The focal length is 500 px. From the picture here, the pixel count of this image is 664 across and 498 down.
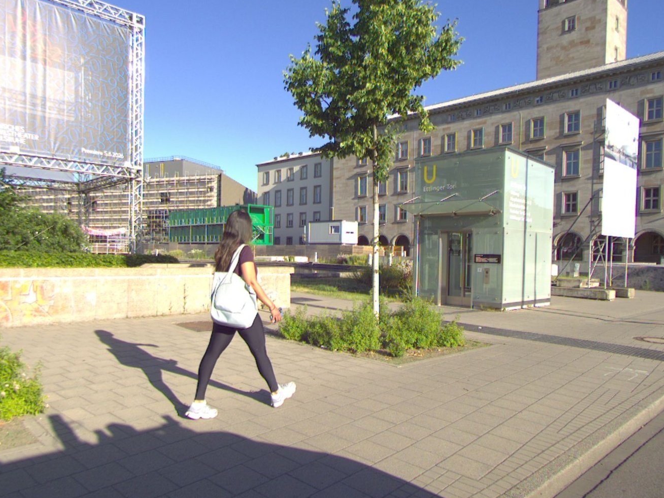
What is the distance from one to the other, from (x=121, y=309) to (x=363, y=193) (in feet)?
220

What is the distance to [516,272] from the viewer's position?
46.5 ft

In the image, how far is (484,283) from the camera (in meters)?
14.1

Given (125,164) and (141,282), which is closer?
(141,282)

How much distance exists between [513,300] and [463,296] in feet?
4.72

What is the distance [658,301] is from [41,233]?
66.6ft

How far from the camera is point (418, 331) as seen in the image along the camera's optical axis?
7.72 meters

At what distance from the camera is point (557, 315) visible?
12794mm

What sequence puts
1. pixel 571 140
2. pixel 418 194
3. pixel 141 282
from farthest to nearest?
pixel 571 140
pixel 418 194
pixel 141 282

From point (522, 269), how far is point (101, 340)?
11.4m

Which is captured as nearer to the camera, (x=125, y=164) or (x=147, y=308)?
(x=147, y=308)

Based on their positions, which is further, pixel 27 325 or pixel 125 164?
pixel 125 164

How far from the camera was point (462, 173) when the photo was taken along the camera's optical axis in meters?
14.6

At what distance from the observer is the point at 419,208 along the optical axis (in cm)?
1529

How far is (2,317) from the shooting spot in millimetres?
7592

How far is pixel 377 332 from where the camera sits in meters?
8.52

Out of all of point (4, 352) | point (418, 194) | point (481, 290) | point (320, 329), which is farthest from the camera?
point (418, 194)

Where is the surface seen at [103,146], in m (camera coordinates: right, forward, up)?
(-7.17, 15.17, 3.10)

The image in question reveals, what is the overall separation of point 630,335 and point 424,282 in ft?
20.4

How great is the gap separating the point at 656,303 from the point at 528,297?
5859 mm

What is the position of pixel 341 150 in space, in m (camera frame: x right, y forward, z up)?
(0.15, 8.53, 1.59)

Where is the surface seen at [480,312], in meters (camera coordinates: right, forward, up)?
(3.59, 12.55, -1.50)

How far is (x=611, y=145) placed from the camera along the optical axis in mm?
18710
